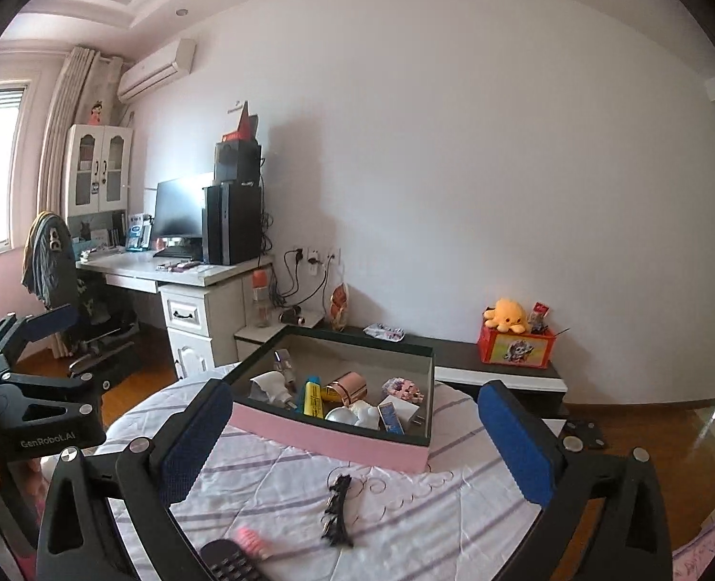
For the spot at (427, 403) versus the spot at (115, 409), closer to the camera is the spot at (427, 403).
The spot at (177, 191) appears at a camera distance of 143.6 centimeters.
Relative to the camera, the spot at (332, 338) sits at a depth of 53.6 centimeters.
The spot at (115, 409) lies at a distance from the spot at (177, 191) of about 130.7 centimeters.
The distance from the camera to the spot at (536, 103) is 102.9 centimeters.
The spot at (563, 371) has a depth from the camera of 128.3 centimeters.
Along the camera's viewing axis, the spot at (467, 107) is 113.2 centimeters out.
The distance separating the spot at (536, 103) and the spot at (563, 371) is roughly 140.5 centimeters.
